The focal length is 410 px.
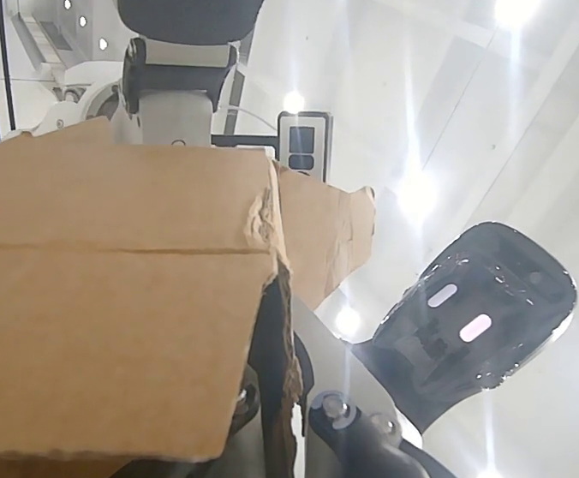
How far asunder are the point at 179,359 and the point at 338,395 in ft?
0.128

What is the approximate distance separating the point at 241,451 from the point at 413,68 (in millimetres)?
4692

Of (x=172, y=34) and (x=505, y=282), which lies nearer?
(x=172, y=34)

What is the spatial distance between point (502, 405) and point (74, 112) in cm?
408.9

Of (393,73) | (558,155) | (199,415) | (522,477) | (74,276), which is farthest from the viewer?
(393,73)

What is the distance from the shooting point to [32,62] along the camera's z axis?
6469mm

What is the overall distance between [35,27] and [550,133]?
23.758 ft

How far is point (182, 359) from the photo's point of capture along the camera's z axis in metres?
0.073

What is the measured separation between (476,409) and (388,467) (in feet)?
14.022

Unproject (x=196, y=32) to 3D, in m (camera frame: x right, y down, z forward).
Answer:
(-0.041, -0.090, 0.191)

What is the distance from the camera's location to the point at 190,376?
6.9cm

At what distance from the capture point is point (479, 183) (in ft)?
12.960

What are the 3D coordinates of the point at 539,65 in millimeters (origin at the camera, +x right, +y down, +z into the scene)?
(2024, -1404, 3482)

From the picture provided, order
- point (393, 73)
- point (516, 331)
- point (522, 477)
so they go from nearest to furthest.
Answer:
1. point (516, 331)
2. point (522, 477)
3. point (393, 73)

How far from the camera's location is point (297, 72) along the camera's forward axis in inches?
210.56

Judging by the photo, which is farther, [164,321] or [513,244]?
[513,244]

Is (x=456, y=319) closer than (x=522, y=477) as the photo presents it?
Yes

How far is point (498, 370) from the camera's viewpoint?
1.420 ft

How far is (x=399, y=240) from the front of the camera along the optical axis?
182.00 inches

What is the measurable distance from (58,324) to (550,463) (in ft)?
14.206

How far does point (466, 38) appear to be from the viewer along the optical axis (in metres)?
3.862

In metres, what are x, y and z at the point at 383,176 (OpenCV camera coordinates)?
(1.038, -0.687, 4.694)

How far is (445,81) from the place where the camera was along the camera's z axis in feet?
13.356
